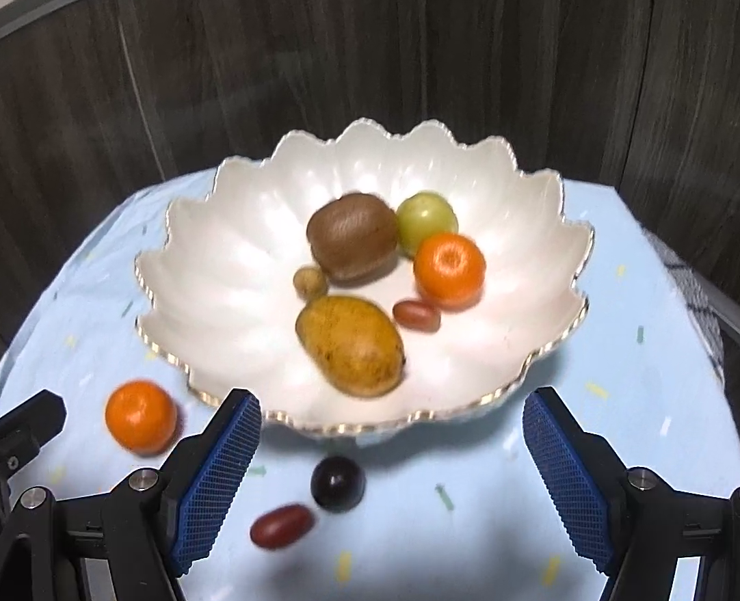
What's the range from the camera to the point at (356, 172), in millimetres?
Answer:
355 millimetres
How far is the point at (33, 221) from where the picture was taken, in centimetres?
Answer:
45.9 centimetres
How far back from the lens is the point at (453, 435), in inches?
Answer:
8.6 inches
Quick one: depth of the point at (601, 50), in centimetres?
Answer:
33.0 centimetres
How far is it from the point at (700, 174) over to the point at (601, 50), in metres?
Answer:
0.163 metres
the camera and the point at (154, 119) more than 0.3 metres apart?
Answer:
yes
